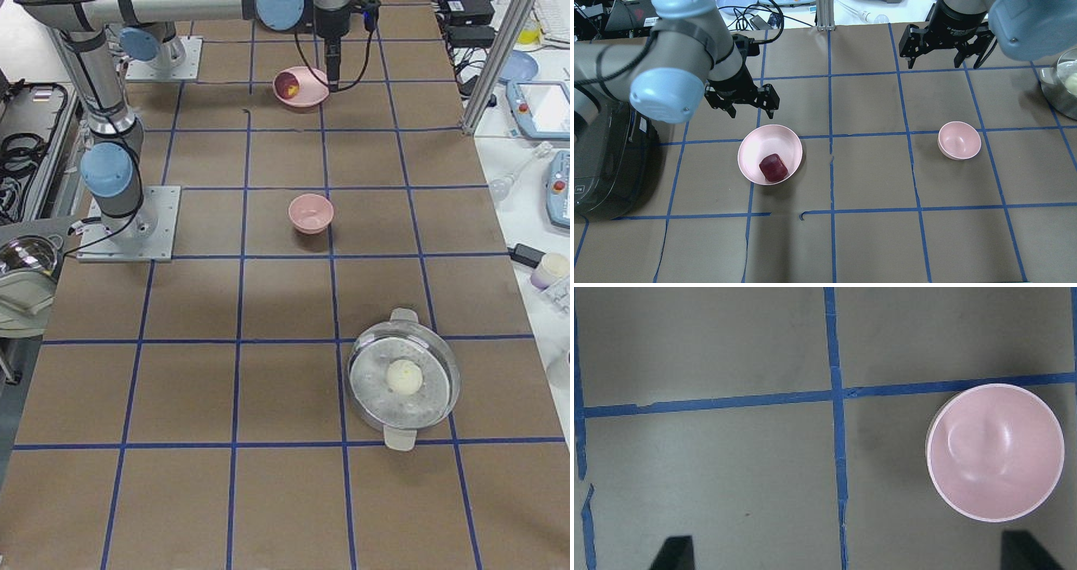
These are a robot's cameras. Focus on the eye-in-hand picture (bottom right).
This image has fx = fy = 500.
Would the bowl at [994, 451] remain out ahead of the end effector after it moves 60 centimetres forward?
no

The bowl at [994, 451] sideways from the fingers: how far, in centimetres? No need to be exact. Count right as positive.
16

